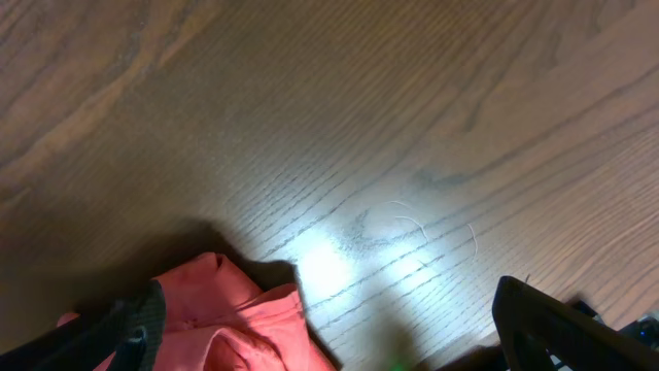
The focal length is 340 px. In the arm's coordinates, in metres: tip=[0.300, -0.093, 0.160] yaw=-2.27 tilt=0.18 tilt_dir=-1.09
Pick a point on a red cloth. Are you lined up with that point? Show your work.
Red cloth: pixel (234, 326)
Going straight down, the gripper lands at: (312, 171)
Error right in the picture: about -0.064 m
Error up in the picture: about -0.119 m
Picture right, in the arm's axes = (cos(yaw), sin(yaw)) = (cos(-2.27), sin(-2.27)) = (-0.644, -0.765)
Picture up, in the arm's axes = (-sin(yaw), cos(yaw)) = (0.765, -0.644)
Move = error right * picture right + error up * picture up = -0.064 * (-0.644, -0.765) + (-0.119) * (0.765, -0.644) = (-0.050, 0.126) m
Goal = tip + move = (0.300, -0.093) + (-0.050, 0.126) = (0.250, 0.033) m
Length of the move = sqrt((-0.050)^2 + 0.126^2) = 0.136 m
Lined up (within 0.02 m)? 0.136 >= 0.02, so no
